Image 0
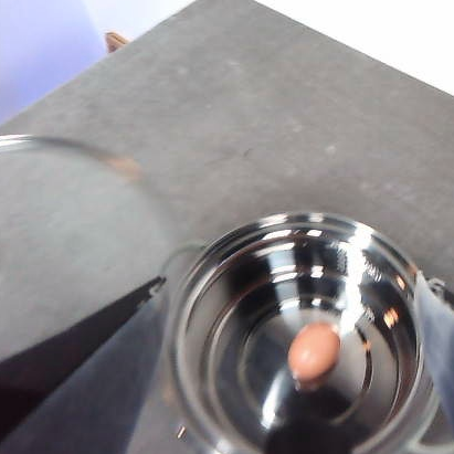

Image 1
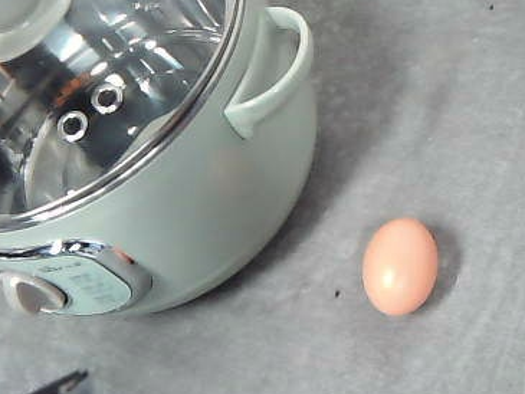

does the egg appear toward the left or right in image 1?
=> right
